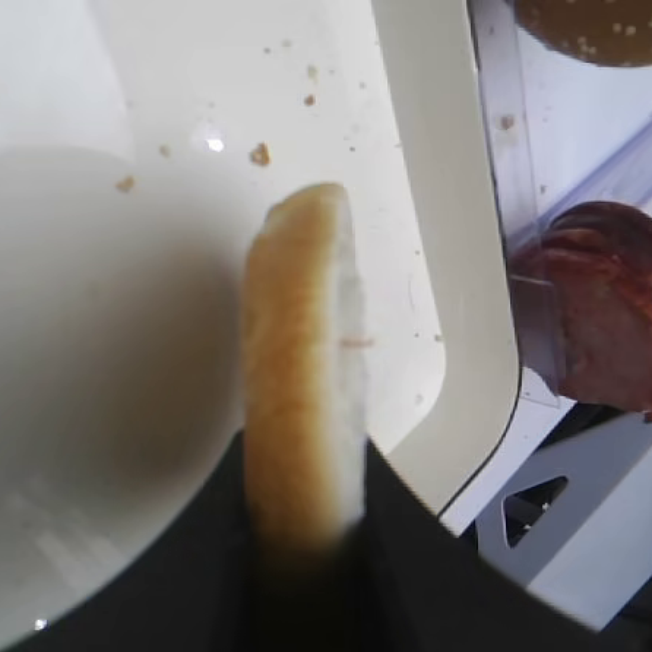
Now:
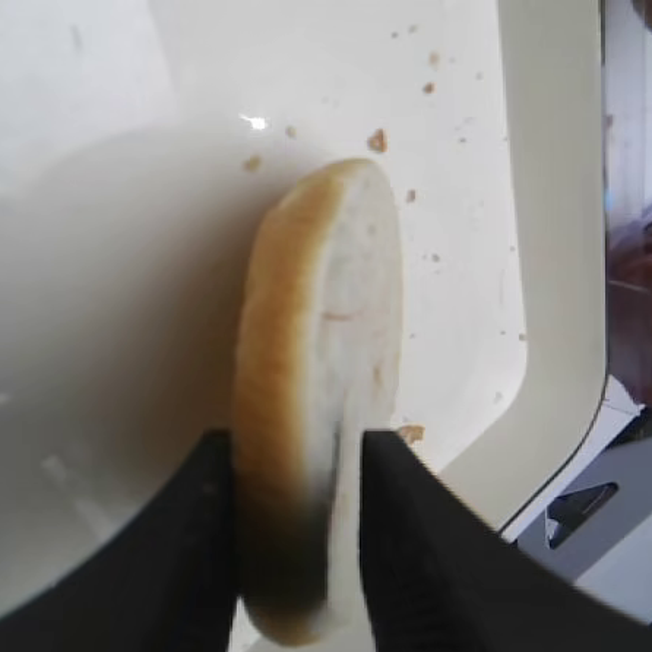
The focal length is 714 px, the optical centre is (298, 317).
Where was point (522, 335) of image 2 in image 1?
[438, 336]
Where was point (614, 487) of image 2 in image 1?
[564, 480]
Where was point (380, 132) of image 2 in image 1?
[262, 146]
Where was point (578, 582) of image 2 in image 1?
[537, 578]
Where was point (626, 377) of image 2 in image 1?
[543, 371]
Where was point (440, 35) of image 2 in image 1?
[316, 48]
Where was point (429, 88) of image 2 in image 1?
[310, 100]
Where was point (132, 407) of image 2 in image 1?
[19, 433]
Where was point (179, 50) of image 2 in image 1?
[34, 75]
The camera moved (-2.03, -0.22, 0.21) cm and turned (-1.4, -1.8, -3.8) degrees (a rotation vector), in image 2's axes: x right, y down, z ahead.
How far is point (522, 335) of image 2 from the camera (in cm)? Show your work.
Match in image 1: (438, 336)
Lens distortion: small
With the camera's turn undone = (438, 336) rotated by (1.4, 1.8, 3.8) degrees = (460, 329)
Disparity in x = 460 - 522 = -62 px
Pixels from centre = 460 - 298 = 162 px
Depth = (focal length * move right - pixels from centre * move ahead) / disparity = (714 * (-2.03) - 162 * 0.21) / (-62) = (-1449.42 - 34.02) / (-62) = -1483.44 / (-62) = 23.9 cm
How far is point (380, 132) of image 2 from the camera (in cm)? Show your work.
Match in image 1: (262, 146)
Lens distortion: small
With the camera's turn undone = (262, 146) rotated by (1.4, 1.8, 3.8) degrees = (296, 126)
Disparity in x = 296 - 380 = -84 px
Pixels from centre = 296 - 298 = -2 px
Depth = (focal length * move right - pixels from centre * move ahead) / disparity = (714 * (-2.03) - (-2) * 0.21) / (-84) = (-1449.42 - (-0.42)) / (-84) = -1449 / (-84) = 17.2 cm
